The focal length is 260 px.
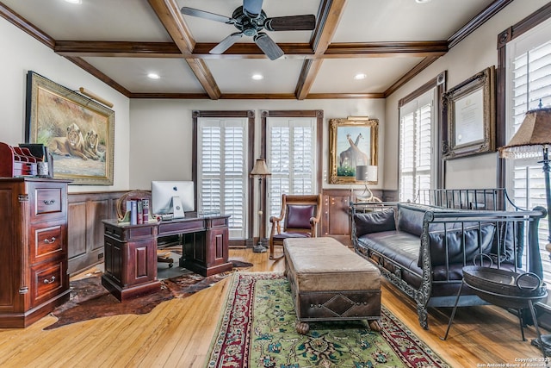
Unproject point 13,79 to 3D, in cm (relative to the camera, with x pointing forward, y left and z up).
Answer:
(271, 275, 109)

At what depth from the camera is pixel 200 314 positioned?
2414 millimetres

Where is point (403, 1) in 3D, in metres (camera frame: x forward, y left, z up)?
(2.46, -1.22, 1.74)

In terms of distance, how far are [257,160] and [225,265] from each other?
1951mm

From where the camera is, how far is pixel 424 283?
82.7 inches

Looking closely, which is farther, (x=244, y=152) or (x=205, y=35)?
(x=244, y=152)

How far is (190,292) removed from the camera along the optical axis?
292 centimetres

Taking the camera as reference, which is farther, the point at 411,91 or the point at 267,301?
the point at 411,91

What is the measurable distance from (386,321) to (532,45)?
2.64 meters

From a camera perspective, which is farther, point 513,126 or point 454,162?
point 454,162

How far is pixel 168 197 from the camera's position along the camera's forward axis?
129 inches

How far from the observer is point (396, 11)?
8.55 feet

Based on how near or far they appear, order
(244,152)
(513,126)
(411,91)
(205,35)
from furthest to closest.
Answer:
1. (244,152)
2. (411,91)
3. (205,35)
4. (513,126)

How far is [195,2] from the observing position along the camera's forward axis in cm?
251

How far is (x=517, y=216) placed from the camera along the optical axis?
2072mm

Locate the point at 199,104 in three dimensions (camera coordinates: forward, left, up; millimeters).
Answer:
(5145, 1517, 1577)

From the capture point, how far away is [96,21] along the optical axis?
2.77 meters

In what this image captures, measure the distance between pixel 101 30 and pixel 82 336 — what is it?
123 inches

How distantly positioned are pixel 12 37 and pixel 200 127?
2757 mm

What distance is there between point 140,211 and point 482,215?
3306 mm

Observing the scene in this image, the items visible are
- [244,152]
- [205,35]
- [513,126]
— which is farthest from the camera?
[244,152]

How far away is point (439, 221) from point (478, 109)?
4.95ft

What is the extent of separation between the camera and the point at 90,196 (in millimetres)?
3891
